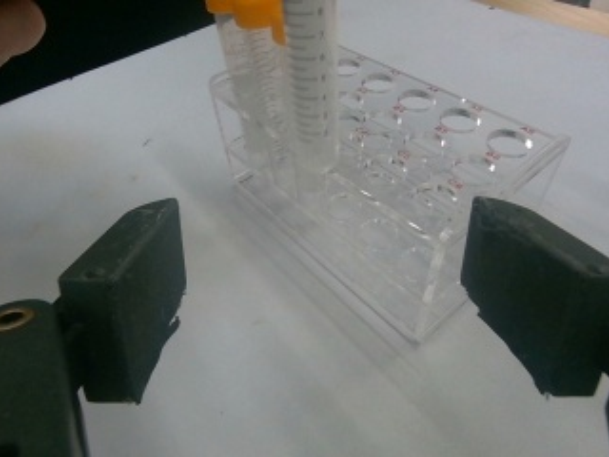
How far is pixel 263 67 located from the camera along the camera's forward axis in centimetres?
18.4

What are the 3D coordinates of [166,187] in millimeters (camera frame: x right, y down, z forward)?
(-93, -27, 276)

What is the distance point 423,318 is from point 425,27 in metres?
0.331

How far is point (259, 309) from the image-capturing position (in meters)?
0.208

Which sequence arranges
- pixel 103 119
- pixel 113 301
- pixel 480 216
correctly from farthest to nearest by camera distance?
1. pixel 103 119
2. pixel 480 216
3. pixel 113 301

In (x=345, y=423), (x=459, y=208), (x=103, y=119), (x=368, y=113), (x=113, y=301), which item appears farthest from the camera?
(x=103, y=119)

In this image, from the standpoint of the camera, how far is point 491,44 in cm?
37.1

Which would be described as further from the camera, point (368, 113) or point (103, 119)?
point (103, 119)

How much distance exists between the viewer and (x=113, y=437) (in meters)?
0.172

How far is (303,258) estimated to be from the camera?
0.228 metres

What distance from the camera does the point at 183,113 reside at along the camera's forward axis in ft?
1.099

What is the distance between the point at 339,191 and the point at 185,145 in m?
0.167

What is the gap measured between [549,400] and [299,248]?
0.439 feet

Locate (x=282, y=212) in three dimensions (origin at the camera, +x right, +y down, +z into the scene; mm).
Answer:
(-13, -10, 251)

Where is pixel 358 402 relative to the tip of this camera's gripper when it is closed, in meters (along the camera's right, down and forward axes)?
(0.017, 0.067, 0.062)

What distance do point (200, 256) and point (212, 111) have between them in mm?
150

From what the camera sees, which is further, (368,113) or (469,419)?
(368,113)

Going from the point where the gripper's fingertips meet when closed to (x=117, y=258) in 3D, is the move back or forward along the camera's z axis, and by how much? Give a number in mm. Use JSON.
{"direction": "back", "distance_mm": 39}

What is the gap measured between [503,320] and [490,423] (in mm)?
104

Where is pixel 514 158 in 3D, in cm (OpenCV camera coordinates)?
(8.3, -2.7, 16.4)

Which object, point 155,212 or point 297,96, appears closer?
point 155,212

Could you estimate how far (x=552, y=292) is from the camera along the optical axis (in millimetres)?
74

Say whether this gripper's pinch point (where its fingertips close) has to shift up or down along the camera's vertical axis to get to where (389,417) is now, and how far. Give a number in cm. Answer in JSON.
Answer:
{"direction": "down", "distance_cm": 7.1}

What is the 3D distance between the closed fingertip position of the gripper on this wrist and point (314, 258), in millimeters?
115

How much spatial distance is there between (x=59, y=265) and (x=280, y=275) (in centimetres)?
13.1

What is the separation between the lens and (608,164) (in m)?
0.259

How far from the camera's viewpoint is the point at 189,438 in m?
0.169
